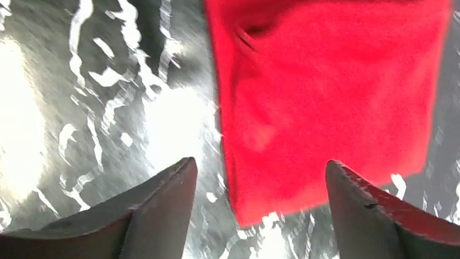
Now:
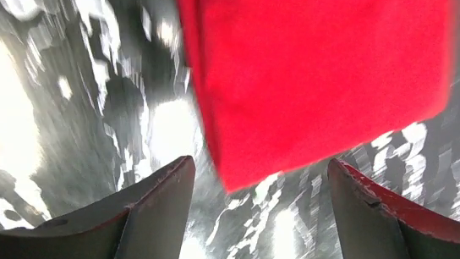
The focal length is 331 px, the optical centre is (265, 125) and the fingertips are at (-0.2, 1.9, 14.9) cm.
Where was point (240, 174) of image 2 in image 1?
[253, 211]
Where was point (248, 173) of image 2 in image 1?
[259, 211]
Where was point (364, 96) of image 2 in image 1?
[358, 152]
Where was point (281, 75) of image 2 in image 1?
[293, 135]
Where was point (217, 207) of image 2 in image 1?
[230, 237]
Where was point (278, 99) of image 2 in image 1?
[289, 153]
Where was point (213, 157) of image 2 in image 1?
[231, 196]
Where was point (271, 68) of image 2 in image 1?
[286, 128]
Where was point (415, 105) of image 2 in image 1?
[400, 161]
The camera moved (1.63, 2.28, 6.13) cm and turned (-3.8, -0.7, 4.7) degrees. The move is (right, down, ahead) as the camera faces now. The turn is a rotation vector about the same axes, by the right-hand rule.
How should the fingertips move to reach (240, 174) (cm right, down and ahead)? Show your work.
Match in image 1: (253, 211)
Lens distortion: small
With the camera's turn undone = (253, 211) rotated by (3.8, 0.7, -4.7) degrees = (263, 188)
Disparity in x = 263 - 240 = 23 px
Pixels from centre = 263 - 265 = -2 px
Depth = (focal length * move right - pixels from centre * move ahead) / disparity = (331 * 1.63 - (-2) * 6.13) / 23 = (539.53 - (-12.26)) / 23 = 551.79 / 23 = 24.0 cm
Right of the camera = (x - centre x) * depth / focal length = (240 - 265) * 24.0 / 331 = -1.8 cm
Down from the camera = (y - centre y) * depth / focal length = (174 - 125) * 24.0 / 331 = 3.6 cm
From the fingertips = (right, down, depth) - fingertips = (-1.8, 3.6, 24.0) - (-0.2, 1.9, 14.9) = (-1.6, 1.7, 9.1) cm
Between the fingers? no
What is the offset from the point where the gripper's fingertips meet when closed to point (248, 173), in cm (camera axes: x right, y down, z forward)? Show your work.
Match in image 1: (259, 211)
Lens distortion: small
With the camera's turn undone = (259, 211) rotated by (3.8, 0.7, -4.7) degrees = (269, 188)
Disparity in x = 269 - 248 = 21 px
Pixels from centre = 269 - 265 = 4 px
Depth = (focal length * move right - pixels from centre * move ahead) / disparity = (331 * 1.63 - 4 * 6.13) / 21 = (539.53 - 24.52) / 21 = 515.01 / 21 = 24.5 cm
Right of the camera = (x - centre x) * depth / focal length = (248 - 265) * 24.5 / 331 = -1.3 cm
Down from the camera = (y - centre y) * depth / focal length = (173 - 125) * 24.5 / 331 = 3.6 cm
From the fingertips = (right, down, depth) - fingertips = (-1.3, 3.6, 24.5) - (-0.2, 1.9, 14.9) = (-1.1, 1.7, 9.6) cm
Between the fingers? no
